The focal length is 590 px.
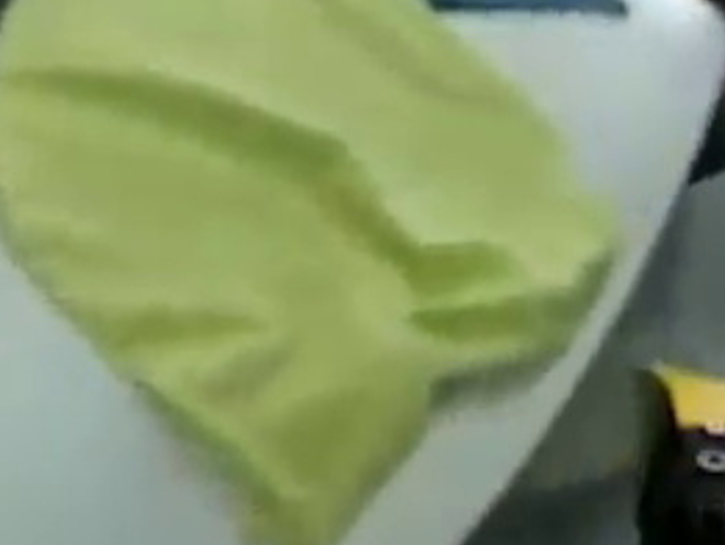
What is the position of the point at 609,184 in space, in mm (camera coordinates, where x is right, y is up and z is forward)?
(166, 51, 370)

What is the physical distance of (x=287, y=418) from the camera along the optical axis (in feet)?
0.67

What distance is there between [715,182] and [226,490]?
15.81 inches

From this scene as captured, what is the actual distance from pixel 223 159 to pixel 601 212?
0.654 ft

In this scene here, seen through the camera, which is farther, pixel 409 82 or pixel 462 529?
pixel 409 82

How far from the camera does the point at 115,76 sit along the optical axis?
0.819 feet

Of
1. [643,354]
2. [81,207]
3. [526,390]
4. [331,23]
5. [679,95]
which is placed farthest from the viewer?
[679,95]

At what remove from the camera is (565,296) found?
26.0 centimetres

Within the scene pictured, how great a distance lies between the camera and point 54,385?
18.7 cm

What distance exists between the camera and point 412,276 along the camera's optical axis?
9.85 inches

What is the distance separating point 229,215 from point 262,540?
0.13 m

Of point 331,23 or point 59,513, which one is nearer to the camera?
point 59,513

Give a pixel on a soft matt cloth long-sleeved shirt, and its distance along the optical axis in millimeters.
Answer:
(265, 207), 255 millimeters

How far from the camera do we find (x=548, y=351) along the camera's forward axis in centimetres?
27.5

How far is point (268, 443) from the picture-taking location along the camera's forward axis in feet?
0.66

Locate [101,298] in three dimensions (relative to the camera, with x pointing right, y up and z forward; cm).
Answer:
(-9.4, -1.3, 20.3)

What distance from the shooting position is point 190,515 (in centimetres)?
18.6

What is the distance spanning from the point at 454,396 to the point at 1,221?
19.7cm
